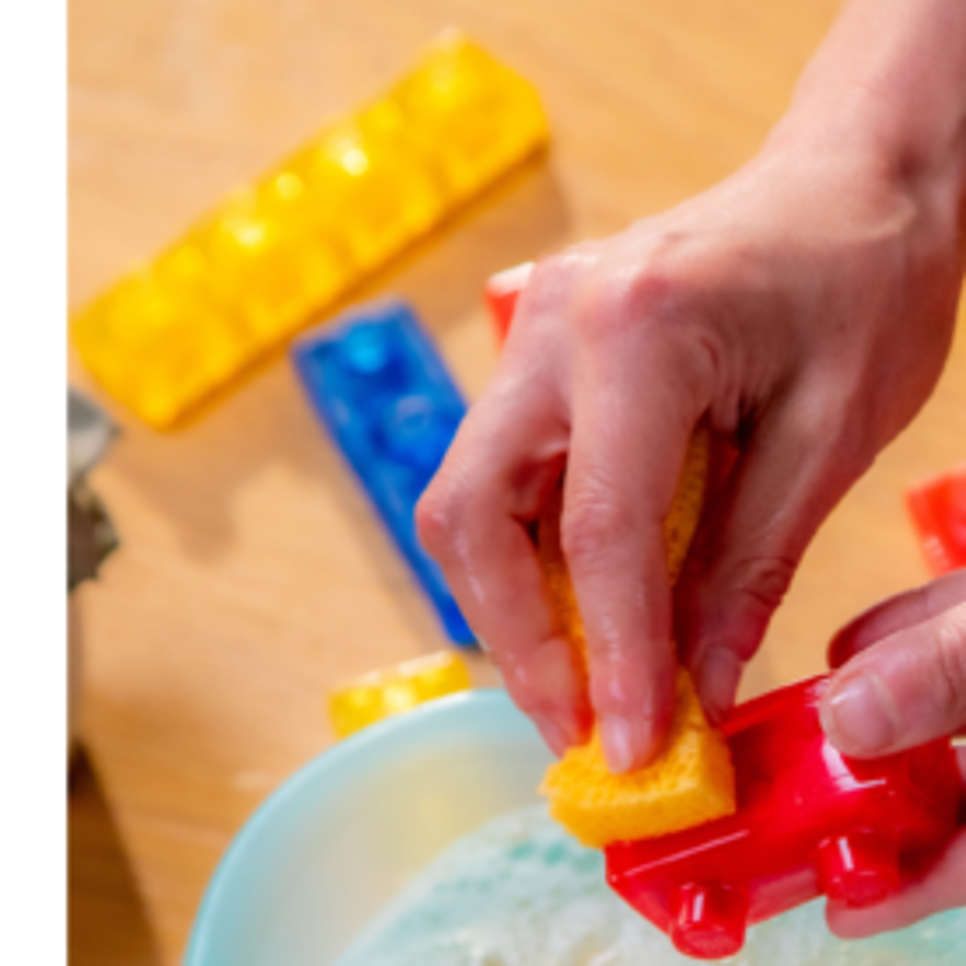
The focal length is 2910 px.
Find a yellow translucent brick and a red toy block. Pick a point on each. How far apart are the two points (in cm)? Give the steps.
Yellow translucent brick: at (309, 232), depth ≈ 90.8 cm
Red toy block: at (792, 827), depth ≈ 65.4 cm
Difference in the image plane ≈ 24.0 cm
Depth difference = 90.8 - 65.4 = 25.4 cm
Distance = √(difference in the image plane² + depth difference²) = √(24.0² + 25.4²) = 34.9 cm
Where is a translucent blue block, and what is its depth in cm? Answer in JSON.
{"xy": [390, 421], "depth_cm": 86.9}
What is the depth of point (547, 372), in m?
0.687
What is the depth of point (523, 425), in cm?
68.7
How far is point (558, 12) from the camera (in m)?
0.962
